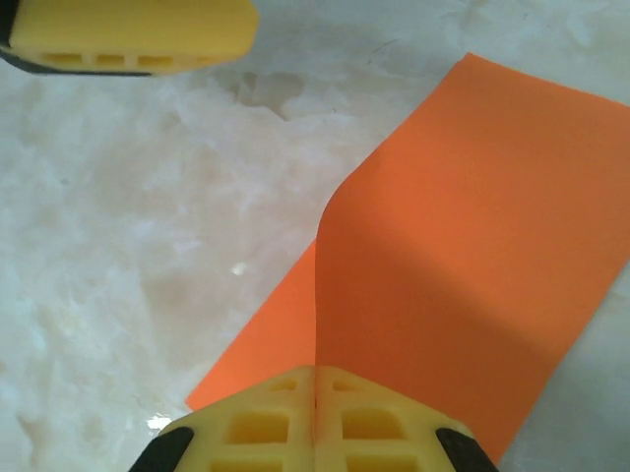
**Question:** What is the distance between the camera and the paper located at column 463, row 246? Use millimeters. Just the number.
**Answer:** 143

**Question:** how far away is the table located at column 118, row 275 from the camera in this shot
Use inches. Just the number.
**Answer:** 7.2

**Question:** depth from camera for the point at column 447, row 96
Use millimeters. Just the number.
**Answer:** 172

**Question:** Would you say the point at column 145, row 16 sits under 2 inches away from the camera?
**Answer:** No

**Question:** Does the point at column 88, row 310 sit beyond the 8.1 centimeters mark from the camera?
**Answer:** Yes

